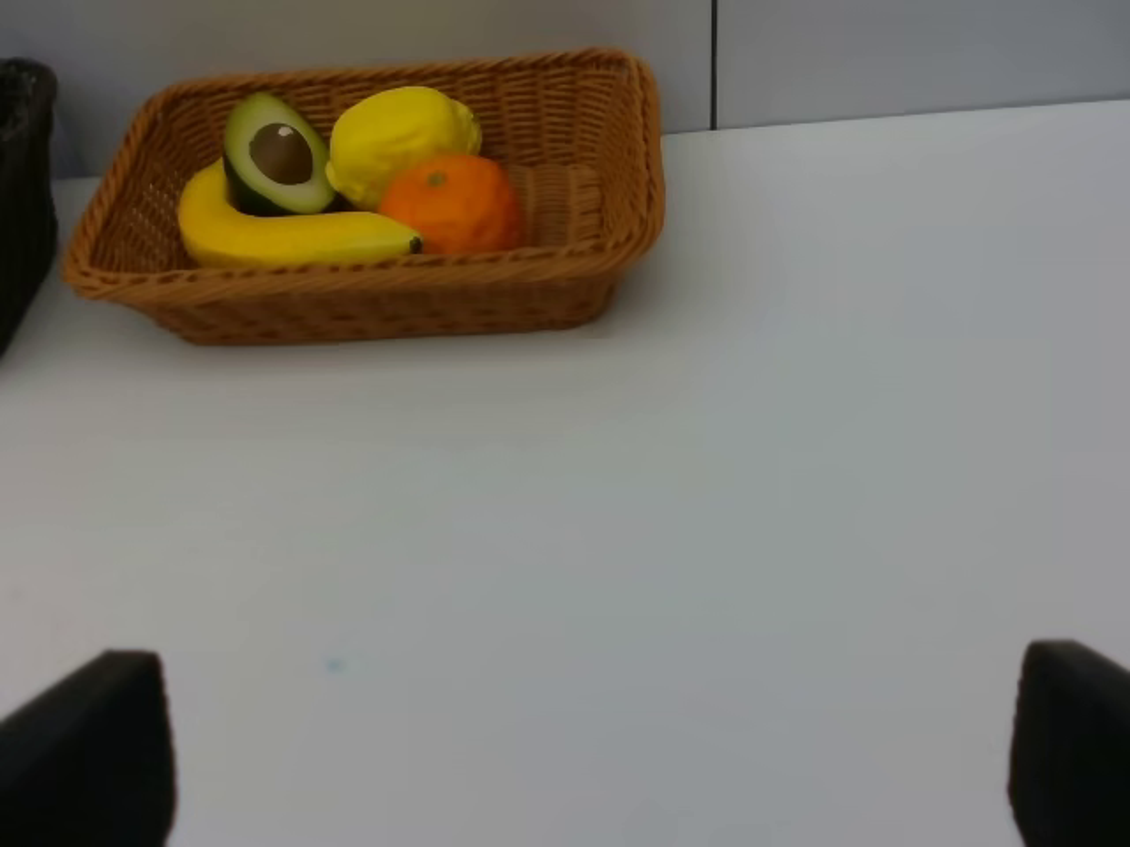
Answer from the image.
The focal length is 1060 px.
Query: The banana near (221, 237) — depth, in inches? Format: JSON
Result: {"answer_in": 21.8}
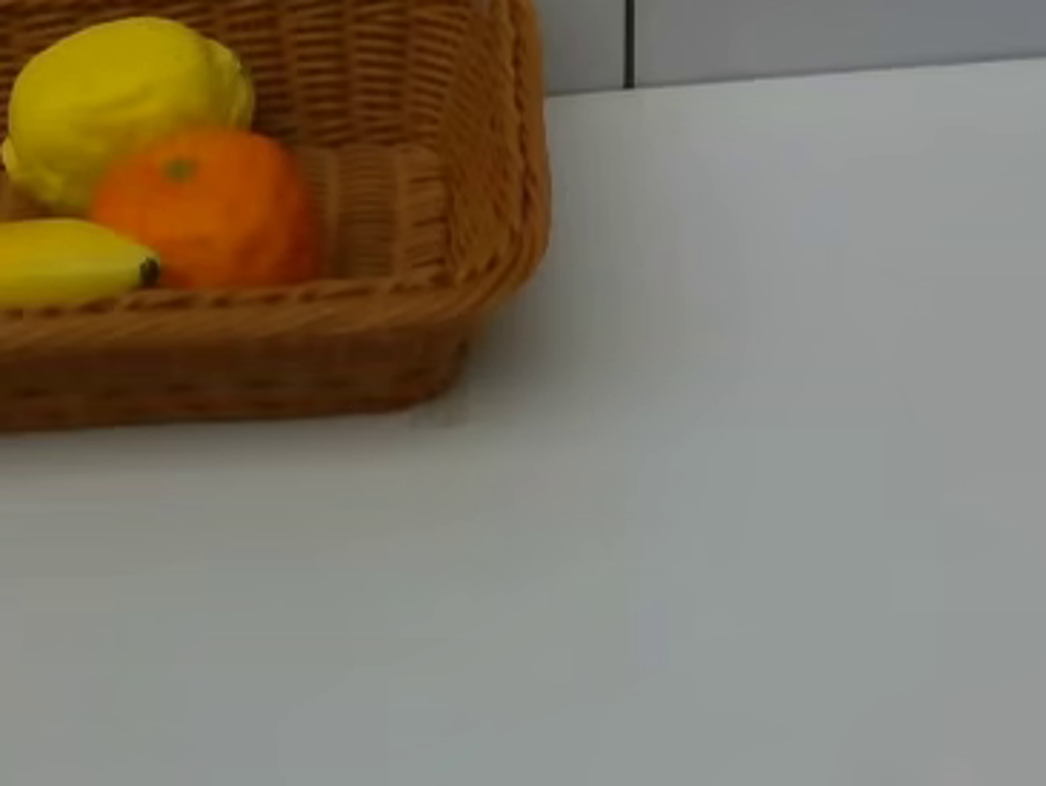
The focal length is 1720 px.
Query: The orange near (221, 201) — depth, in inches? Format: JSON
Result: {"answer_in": 20.9}
